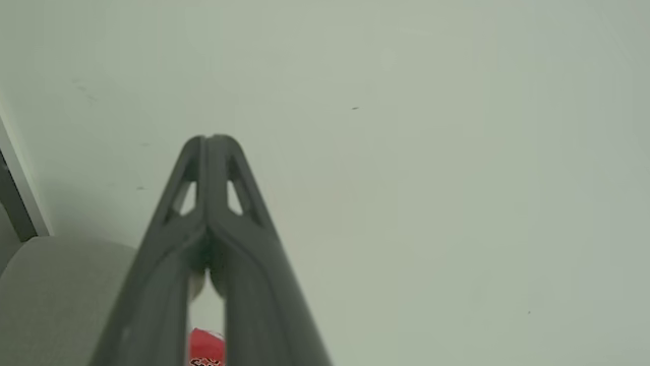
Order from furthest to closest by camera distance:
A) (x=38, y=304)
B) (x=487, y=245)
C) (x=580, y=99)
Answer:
(x=487, y=245), (x=580, y=99), (x=38, y=304)

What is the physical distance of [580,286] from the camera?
103.6cm

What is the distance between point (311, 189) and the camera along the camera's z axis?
0.826 m

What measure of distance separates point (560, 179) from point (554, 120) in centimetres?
11.7

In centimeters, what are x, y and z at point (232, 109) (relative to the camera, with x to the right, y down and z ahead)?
(-13.1, -10.8, 70.5)

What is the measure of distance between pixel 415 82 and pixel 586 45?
0.214 meters

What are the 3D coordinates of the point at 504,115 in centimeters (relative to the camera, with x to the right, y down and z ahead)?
(25.0, -10.0, 76.7)

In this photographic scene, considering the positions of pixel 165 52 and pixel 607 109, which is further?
pixel 607 109

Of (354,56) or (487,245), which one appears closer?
(354,56)

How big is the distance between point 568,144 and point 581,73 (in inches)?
4.64

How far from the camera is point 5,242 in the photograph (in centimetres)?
76.1

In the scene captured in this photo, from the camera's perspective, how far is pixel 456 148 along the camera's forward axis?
2.621 ft

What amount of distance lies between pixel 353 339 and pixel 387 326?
0.078 meters

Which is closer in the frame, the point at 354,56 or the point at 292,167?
the point at 354,56

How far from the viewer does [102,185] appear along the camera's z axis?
0.760 meters

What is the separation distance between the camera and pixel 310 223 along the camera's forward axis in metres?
0.874

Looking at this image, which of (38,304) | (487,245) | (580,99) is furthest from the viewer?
(487,245)

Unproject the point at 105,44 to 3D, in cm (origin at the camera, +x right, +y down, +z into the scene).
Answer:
(-29.0, -18.7, 60.5)

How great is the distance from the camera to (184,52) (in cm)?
63.4

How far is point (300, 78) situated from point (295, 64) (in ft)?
0.076

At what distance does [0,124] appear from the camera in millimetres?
647

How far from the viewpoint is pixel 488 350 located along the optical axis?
1.158 m

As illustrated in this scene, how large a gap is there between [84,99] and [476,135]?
22.76 inches
